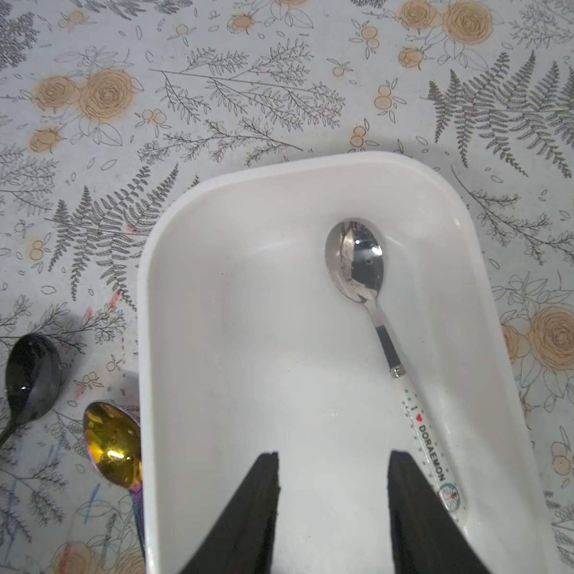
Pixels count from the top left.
Scanning the photo from right to left, which object comes up first: the white printed handle or the silver spoon at (33, 365)?
(A) the silver spoon (B) the white printed handle
Answer:
(B) the white printed handle
Sweeping across the image from its right edge, which of the white printed handle or the silver spoon at (33, 365) would the gripper draw level with first?
(A) the silver spoon (B) the white printed handle
Answer:
(B) the white printed handle
Which sideways error, left or right from the camera's view, does the gripper have when the gold spoon at (109, 427) is the reference?
(A) right (B) left
Answer:
(A) right
Sweeping upward from the bottom border of the picture, would the white printed handle be reached after the silver spoon at (33, 365)?
(A) no (B) yes
Answer:
(A) no
